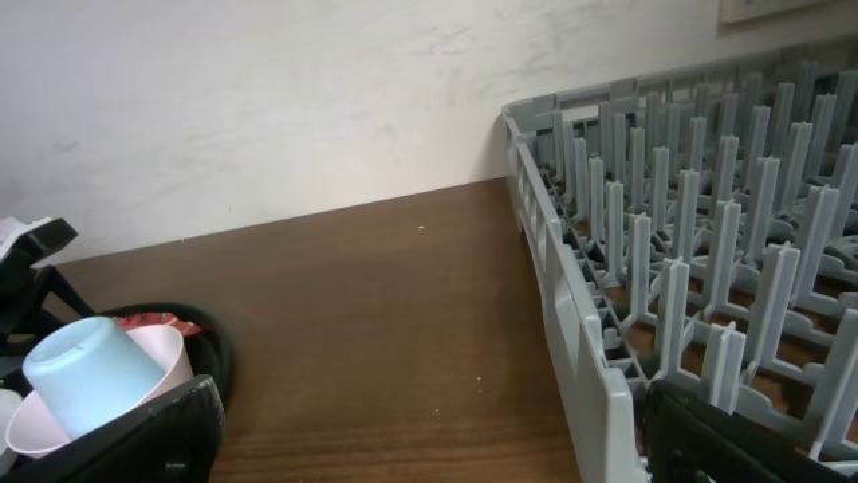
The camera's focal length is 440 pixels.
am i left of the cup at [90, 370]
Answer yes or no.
No
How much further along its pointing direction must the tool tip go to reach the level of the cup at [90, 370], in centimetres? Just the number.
16.0
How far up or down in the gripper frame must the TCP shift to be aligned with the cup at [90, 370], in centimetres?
down 13.5
